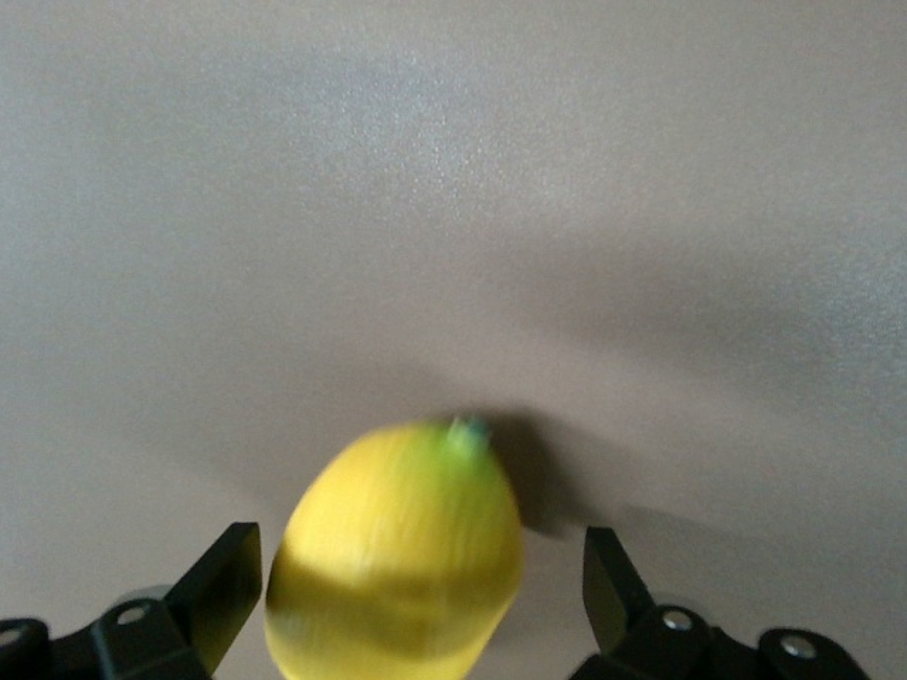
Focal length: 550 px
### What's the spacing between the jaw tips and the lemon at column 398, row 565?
51 millimeters

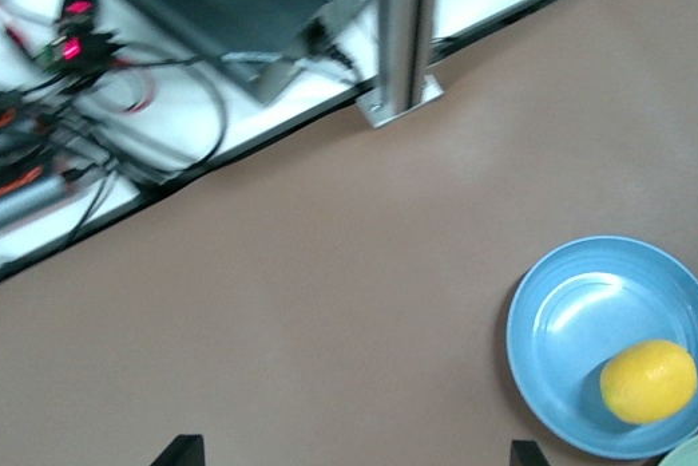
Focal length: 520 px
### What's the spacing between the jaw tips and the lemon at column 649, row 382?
331 millimeters

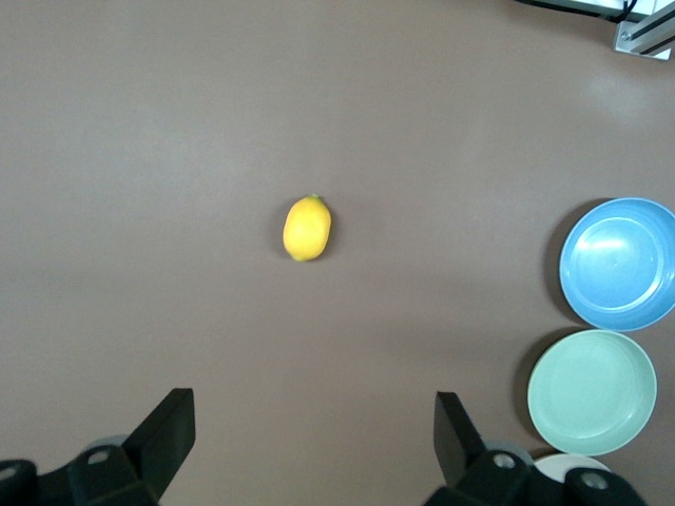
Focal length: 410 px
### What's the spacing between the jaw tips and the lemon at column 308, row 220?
384 millimeters

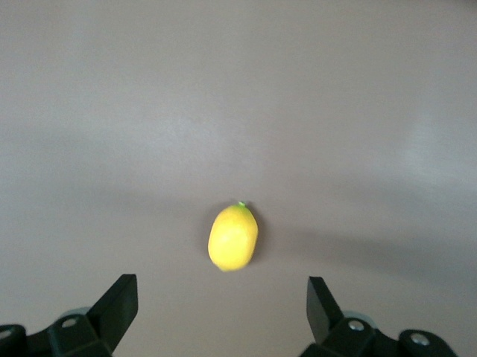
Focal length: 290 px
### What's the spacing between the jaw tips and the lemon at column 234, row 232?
187 millimeters

